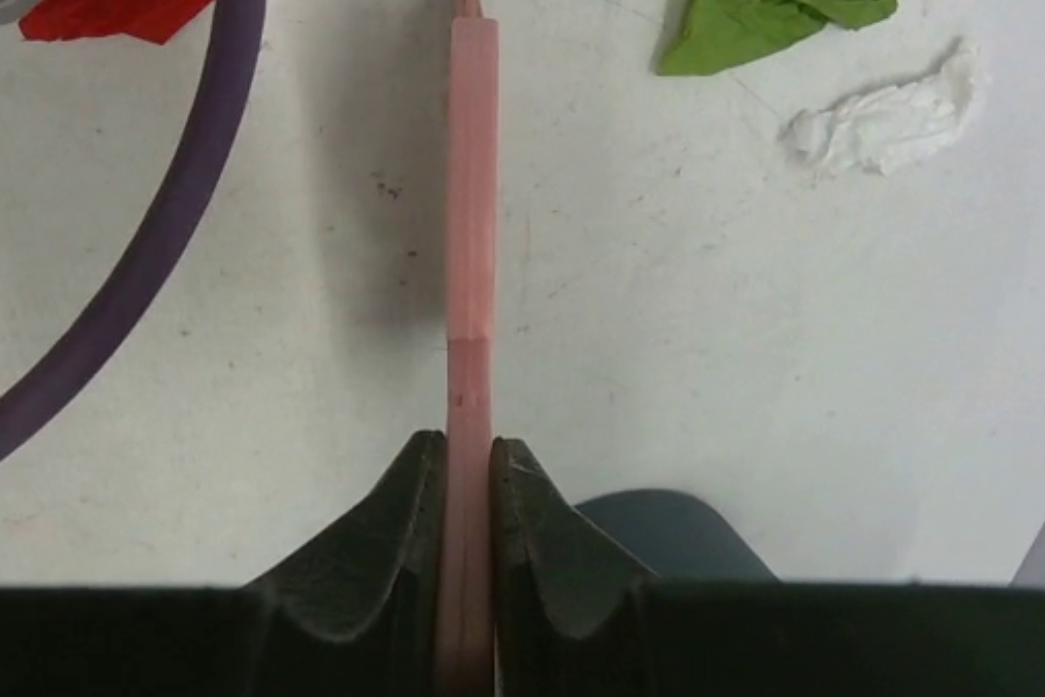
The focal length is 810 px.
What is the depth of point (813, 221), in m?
0.33
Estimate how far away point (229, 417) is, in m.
0.29
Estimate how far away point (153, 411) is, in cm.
27.9
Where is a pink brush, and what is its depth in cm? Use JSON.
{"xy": [464, 636], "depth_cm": 10.7}
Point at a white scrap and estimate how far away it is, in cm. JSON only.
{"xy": [881, 130], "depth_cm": 30.3}
